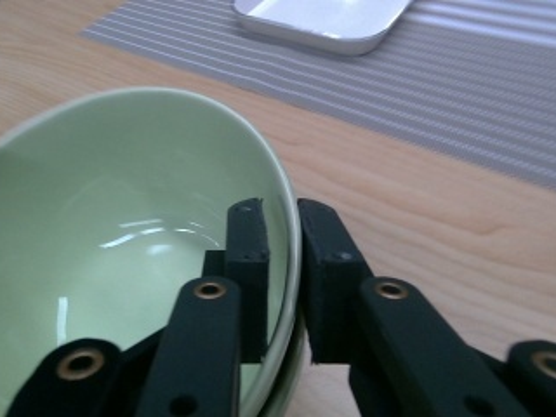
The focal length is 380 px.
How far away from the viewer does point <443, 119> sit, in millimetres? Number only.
272
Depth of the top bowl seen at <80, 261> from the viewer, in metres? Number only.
0.147
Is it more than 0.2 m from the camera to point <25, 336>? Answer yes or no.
No.
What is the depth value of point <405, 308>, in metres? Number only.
0.066
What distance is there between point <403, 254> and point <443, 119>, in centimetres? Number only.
11.6
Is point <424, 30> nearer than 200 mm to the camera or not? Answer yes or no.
No.
